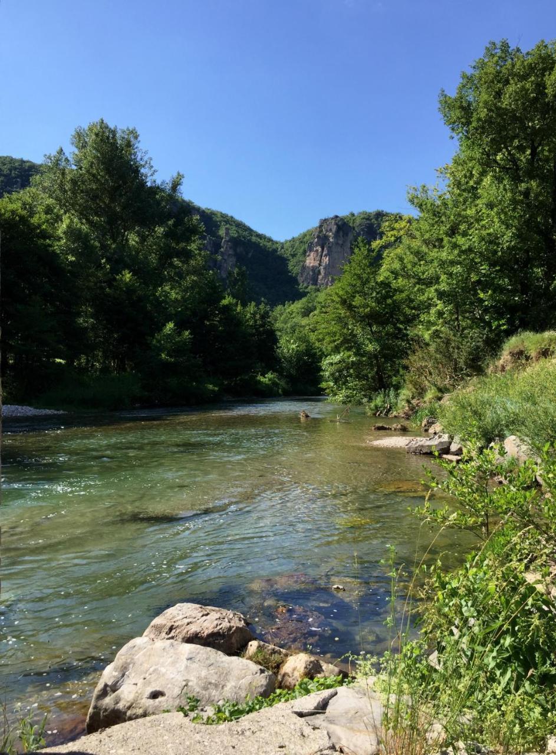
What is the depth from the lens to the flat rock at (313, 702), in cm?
286.9
